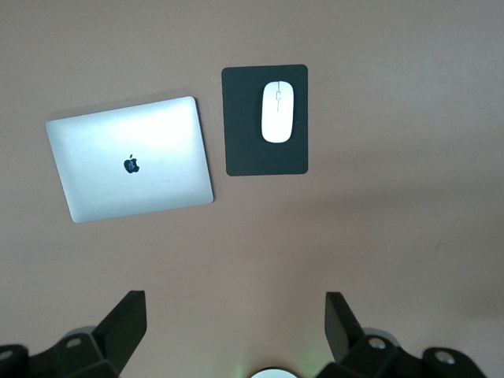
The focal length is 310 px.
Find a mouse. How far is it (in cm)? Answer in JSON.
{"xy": [279, 92], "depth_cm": 56.8}
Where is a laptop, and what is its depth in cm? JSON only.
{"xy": [131, 161], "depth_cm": 61.0}
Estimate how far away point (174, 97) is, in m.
0.592
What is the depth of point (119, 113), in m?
0.594
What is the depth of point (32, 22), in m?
0.571
